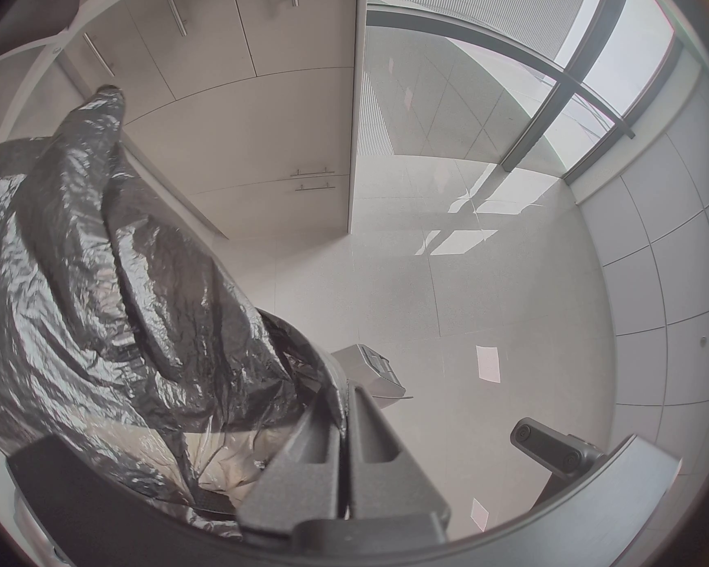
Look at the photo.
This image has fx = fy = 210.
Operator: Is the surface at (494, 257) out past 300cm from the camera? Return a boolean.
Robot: false
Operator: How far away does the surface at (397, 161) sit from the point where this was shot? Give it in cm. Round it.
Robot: approx. 124cm
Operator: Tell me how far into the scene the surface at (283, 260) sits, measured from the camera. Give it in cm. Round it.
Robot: approx. 104cm
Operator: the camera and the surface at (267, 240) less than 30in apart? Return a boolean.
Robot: false
